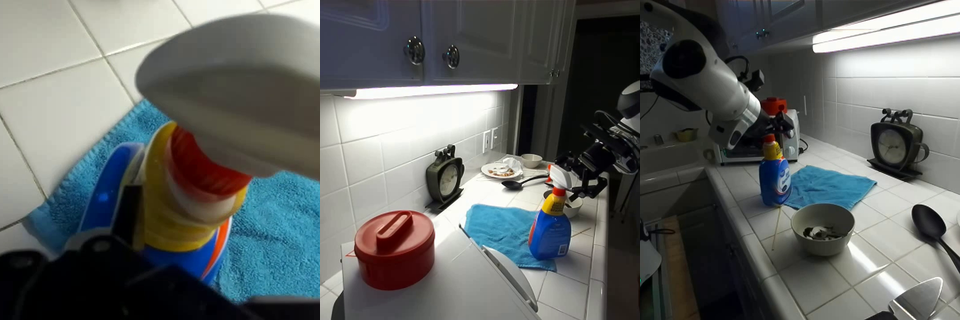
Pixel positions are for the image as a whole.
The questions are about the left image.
- the surface at (285, 291) distance to camera: 37.6 centimetres
- farther from camera (the surface at (226, 176) vs the surface at (268, 130)): The surface at (226, 176)
- the surface at (53, 50) → the surface at (268, 130) length: 33.9 centimetres
- the surface at (53, 50) distance from viewpoint: 41.1 centimetres
